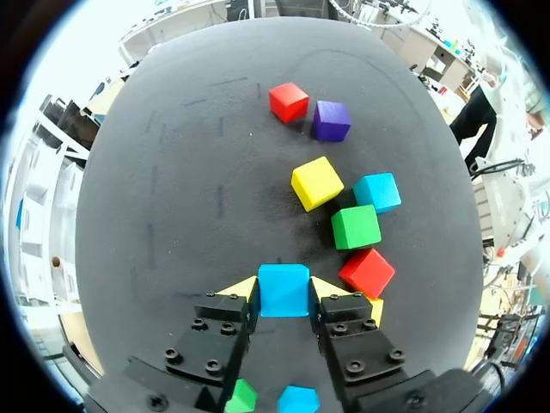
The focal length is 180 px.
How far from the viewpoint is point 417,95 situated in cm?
21.6

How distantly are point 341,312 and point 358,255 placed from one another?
0.081 meters

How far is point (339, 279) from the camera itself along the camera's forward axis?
148mm

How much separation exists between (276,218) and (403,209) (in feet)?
0.444

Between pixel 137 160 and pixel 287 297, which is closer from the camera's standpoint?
pixel 287 297

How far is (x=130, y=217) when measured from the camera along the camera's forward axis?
0.156 m

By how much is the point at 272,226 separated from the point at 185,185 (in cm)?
10.0

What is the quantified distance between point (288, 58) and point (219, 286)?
0.332 m

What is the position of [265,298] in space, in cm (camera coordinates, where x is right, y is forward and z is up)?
(-1.0, 9.7, -5.2)

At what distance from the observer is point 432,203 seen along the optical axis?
6.55 inches

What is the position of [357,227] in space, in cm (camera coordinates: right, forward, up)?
(5.6, 12.8, -1.3)

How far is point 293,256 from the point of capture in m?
0.152

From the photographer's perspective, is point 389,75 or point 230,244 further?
point 389,75

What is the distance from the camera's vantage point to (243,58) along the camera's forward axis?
0.221 m

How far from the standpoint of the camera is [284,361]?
0.127 m

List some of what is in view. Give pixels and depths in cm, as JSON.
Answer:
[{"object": "blue cube", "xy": [283, 290], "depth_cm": 9.8}]

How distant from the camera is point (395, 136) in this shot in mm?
187

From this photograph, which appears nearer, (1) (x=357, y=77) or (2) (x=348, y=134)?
(2) (x=348, y=134)
